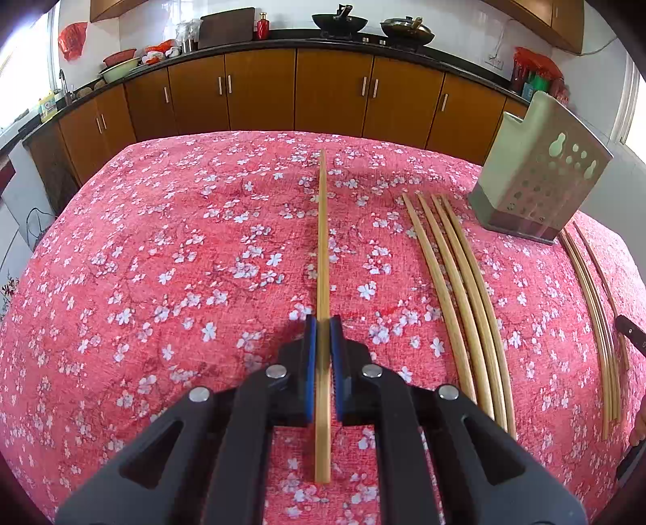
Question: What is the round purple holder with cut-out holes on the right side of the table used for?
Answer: It's pale green and not round; it looks like a utensil holder.

Question: Figure out whether the spot at pixel (349,306) or the spot at pixel (371,185) is nearer the camera.
Answer: spot at pixel (349,306)

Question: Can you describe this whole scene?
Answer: A dark two-fingered gripper reaches over a table in a kitchen, with one wooden stick lined up between its fingers. More sticks lie in groups to the right, near a container with cut-out holes. Behind the table, a curved run of brown cabinets holds a dark countertop with pans and other kitchen items.

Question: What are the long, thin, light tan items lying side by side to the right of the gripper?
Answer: They are wooden sticks that look like chopsticks.

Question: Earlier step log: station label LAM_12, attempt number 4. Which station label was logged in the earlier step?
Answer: LAM_12

